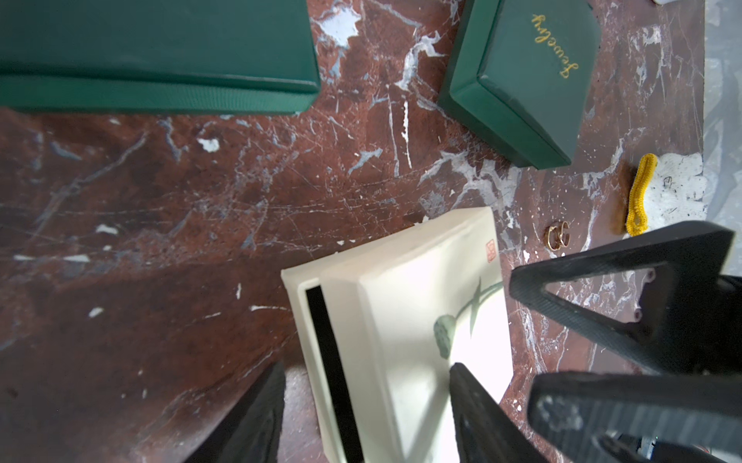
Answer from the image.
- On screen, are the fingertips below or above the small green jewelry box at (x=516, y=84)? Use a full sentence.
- In the picture, the fingertips are below the small green jewelry box at (x=516, y=84).
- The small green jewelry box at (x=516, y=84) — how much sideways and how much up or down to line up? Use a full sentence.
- The horizontal and vertical correction to target the small green jewelry box at (x=516, y=84) is 7.0 cm right and 9.0 cm up.
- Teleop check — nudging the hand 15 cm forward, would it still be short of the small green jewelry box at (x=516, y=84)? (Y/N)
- N
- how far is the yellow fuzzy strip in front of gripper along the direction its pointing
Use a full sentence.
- The along-axis distance from the fingertips to the yellow fuzzy strip works out to 17.4 cm.
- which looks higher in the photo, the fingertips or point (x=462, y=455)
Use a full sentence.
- The fingertips are higher in the photo.
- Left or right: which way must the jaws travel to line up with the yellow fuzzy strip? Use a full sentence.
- To grasp the yellow fuzzy strip, the jaws have to slide right.
